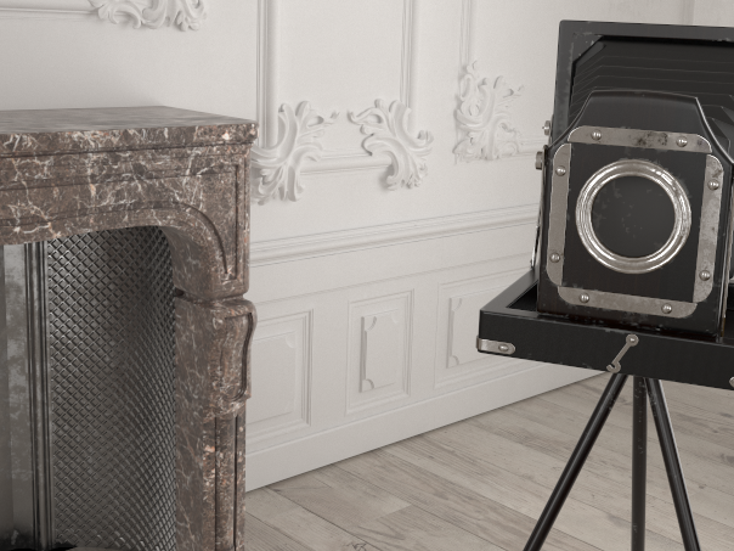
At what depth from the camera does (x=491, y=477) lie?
144 inches

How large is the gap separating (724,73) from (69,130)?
1369mm

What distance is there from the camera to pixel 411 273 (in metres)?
3.79

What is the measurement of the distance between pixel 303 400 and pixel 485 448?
74 cm

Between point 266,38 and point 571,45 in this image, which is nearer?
point 571,45

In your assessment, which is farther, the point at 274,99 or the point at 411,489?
the point at 411,489

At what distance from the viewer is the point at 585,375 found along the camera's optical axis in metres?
4.64

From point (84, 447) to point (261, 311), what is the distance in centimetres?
67

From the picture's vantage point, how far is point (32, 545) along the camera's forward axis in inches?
123

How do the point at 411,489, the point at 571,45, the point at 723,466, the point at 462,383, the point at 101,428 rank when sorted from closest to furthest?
the point at 571,45 → the point at 101,428 → the point at 411,489 → the point at 723,466 → the point at 462,383

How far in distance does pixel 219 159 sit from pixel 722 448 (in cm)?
232

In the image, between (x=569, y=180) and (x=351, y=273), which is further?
(x=351, y=273)

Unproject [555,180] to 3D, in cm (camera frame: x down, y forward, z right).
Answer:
(-16, 179, 32)

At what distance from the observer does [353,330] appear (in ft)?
12.1

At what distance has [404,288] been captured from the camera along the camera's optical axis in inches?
150

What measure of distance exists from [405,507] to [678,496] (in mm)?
1541

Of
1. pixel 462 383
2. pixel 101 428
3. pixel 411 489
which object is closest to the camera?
pixel 101 428

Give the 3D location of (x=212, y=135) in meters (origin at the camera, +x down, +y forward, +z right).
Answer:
(-0.33, 2.59, -0.37)

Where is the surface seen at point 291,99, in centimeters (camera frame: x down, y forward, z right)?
(-54, 332, -23)

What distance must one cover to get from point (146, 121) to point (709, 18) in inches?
124

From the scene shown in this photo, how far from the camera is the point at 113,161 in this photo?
2449 millimetres

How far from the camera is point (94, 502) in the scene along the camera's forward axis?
3.10 m

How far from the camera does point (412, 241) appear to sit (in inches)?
149
